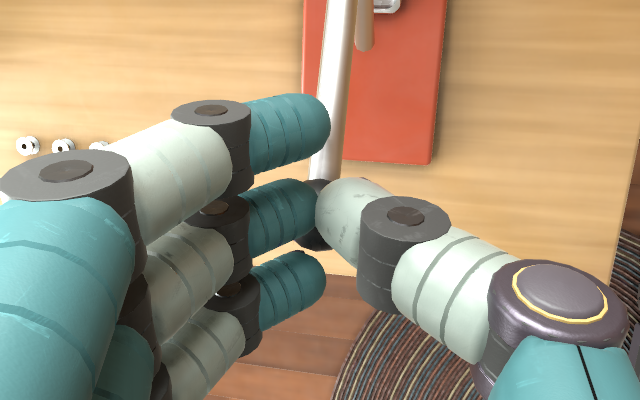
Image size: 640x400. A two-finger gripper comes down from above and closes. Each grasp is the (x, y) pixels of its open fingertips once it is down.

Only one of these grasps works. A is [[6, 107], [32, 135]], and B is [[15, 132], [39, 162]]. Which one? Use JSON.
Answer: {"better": "B", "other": "finger_hits_object"}

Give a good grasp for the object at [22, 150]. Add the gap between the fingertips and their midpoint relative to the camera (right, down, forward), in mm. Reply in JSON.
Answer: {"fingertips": [[24, 126], [35, 163]], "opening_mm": 43, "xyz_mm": [-330, -62, 545]}

